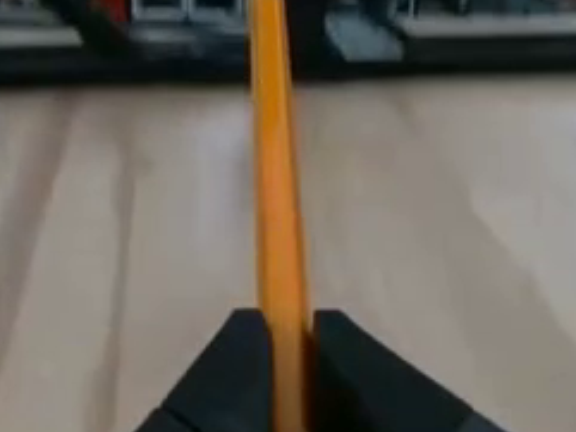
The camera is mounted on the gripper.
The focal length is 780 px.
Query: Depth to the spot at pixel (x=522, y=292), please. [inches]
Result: That's 14.4 inches.
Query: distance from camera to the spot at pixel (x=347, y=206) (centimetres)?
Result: Depth: 43.5 centimetres.
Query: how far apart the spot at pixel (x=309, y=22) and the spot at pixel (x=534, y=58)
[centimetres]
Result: Around 18.7 centimetres.
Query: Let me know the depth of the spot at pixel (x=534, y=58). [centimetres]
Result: The camera is 65.0 centimetres from the spot at pixel (x=534, y=58).
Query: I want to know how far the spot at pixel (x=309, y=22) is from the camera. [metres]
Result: The spot at pixel (x=309, y=22) sits about 0.615 metres away.
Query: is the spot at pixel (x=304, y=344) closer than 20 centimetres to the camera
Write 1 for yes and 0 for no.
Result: 1
